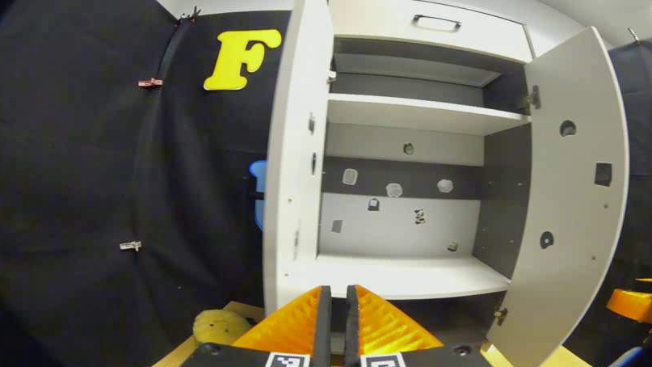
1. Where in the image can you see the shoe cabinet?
x=423, y=23
